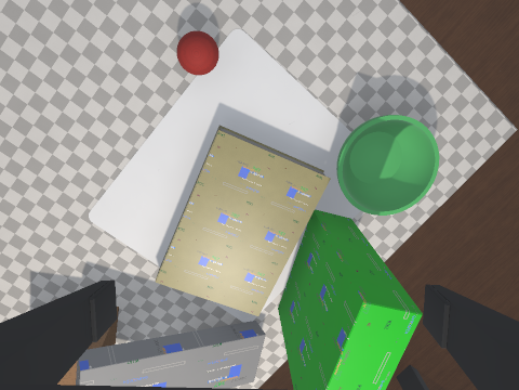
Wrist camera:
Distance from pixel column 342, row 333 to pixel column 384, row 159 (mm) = 212mm
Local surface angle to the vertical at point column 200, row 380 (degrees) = 66°
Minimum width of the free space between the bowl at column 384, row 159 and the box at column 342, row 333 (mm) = 24mm
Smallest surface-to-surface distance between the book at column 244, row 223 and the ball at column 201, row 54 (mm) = 53mm
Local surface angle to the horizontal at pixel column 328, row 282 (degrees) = 90°
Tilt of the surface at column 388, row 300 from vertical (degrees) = 0°
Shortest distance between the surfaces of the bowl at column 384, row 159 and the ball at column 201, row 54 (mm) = 148mm
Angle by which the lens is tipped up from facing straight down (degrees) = 20°
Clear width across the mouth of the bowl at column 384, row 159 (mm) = 98mm
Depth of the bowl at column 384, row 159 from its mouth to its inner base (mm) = 38mm
